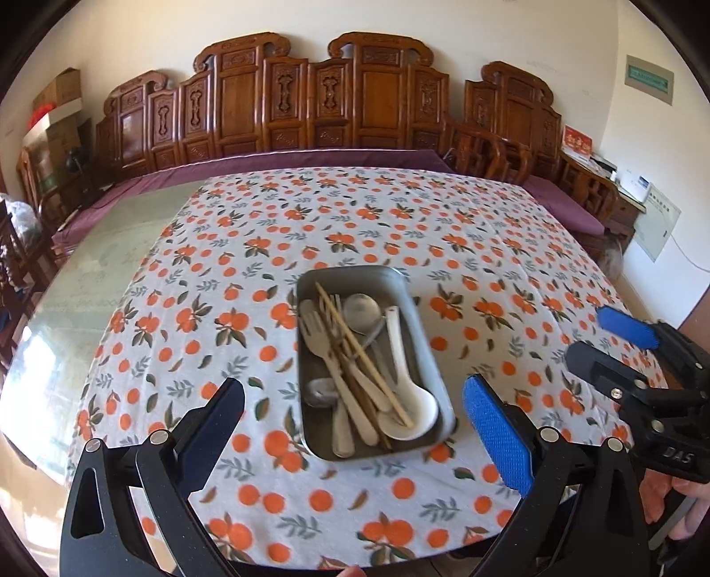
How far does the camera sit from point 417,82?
101.0 centimetres
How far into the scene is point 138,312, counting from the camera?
32.0 centimetres
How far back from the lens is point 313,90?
102.0 centimetres
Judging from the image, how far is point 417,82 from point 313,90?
51.7 centimetres
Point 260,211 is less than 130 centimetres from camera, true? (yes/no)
Yes
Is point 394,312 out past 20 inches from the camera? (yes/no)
No
